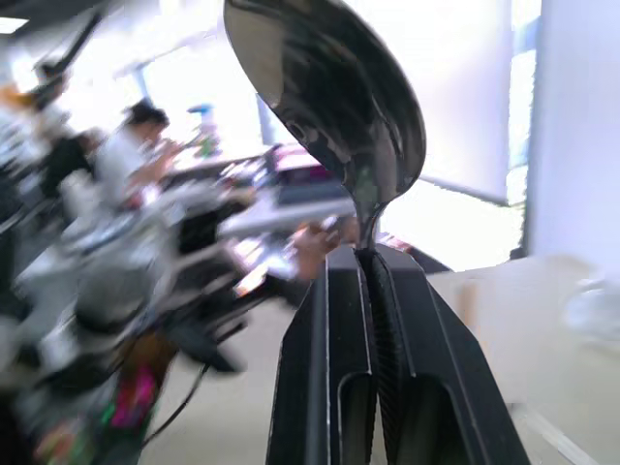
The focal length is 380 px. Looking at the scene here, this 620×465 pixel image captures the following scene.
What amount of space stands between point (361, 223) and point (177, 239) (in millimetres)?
196

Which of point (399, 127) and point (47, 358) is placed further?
point (47, 358)

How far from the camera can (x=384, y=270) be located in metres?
0.079

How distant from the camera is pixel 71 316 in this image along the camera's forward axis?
390mm

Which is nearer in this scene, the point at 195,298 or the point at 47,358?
the point at 195,298

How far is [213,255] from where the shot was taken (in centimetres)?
28.5

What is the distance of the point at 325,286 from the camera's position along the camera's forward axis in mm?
75

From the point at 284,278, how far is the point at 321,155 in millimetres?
188

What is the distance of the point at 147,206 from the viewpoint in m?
0.256

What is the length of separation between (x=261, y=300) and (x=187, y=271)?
6.2 cm

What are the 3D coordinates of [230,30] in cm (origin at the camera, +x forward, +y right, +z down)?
(10.4, -2.0, -5.5)

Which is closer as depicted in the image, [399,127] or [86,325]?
[399,127]

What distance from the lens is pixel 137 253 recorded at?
320 mm

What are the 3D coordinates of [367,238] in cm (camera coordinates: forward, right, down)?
(10.0, 1.6, 0.2)

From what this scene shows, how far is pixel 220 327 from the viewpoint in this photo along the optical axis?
0.280m

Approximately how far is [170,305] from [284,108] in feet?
0.645

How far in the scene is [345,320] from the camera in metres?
0.066

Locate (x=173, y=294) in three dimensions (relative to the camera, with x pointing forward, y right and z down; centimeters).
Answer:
(26.5, -9.1, 4.3)

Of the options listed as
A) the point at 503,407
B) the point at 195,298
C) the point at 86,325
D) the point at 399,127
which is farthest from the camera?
the point at 86,325

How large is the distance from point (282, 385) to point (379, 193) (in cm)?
5.5

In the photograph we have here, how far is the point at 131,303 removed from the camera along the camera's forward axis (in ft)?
1.122

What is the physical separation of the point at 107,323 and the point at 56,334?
0.248ft

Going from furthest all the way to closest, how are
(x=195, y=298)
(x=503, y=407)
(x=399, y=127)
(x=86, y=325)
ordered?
(x=86, y=325), (x=195, y=298), (x=399, y=127), (x=503, y=407)
